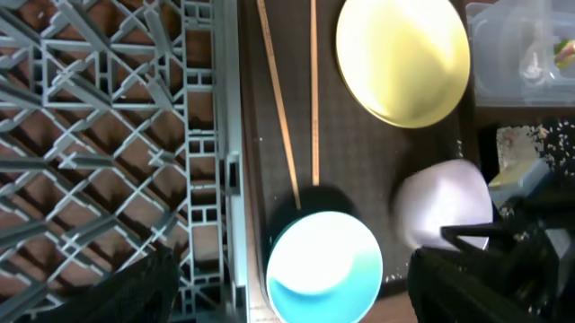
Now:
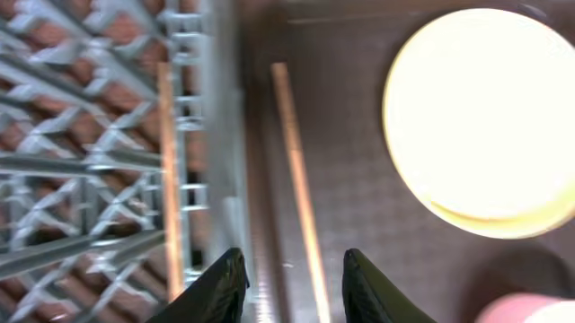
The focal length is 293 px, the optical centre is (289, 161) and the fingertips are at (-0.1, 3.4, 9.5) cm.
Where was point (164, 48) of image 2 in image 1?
out of view
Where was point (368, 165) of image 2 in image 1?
[322, 74]
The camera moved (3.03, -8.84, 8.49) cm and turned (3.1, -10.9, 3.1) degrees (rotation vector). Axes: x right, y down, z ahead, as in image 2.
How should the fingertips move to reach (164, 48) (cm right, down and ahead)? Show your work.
In image 1: out of view, so can't triangulate
Depth by eye ≈ 22.6 cm
Right of the camera = (x - centre x) × depth / focal length = (164 - 289) × 22.6 / 293 = -9.6 cm
Down from the camera = (y - centre y) × depth / focal length = (48 - 161) × 22.6 / 293 = -8.7 cm
Offset = (right, down, depth) - fingertips = (-9.6, -8.7, 22.6) - (-0.1, 3.4, 9.5) = (-9.5, -12.1, 13.1) cm
Would closing now pinch that exact spot? no
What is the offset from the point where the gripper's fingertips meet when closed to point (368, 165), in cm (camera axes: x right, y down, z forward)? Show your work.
In image 1: (322, 74)
Lens distortion: small
With the camera's turn undone = (322, 74) rotated by (-3.1, 10.9, -3.1) degrees = (375, 85)
Parallax in y = 85 - 165 = -80 px
Pixels from centre = 85 - 161 = -76 px
Depth = (focal length × move down - pixels from centre × move ahead) / parallax = (293 × (-8.84) - (-76) × 8.49) / (-80) = (-2590.12 - (-645.24)) / (-80) = -1944.88 / (-80) = 24.3 cm
Right of the camera = (x - centre x) × depth / focal length = (368 - 289) × 24.3 / 293 = 6.6 cm
Down from the camera = (y - centre y) × depth / focal length = (165 - 161) × 24.3 / 293 = 0.3 cm
Offset = (right, down, depth) - fingertips = (6.6, 0.3, 24.3) - (-0.1, 3.4, 9.5) = (6.7, -3.1, 14.8) cm
Would closing now pinch that exact spot? no
